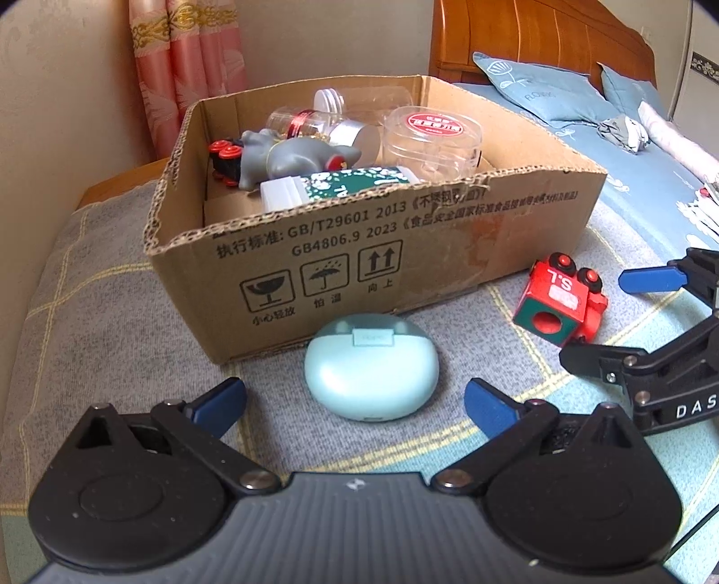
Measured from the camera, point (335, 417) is 14.3 cm away.
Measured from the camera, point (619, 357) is 12.0 cm away.
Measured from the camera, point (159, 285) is 18.9 cm away.
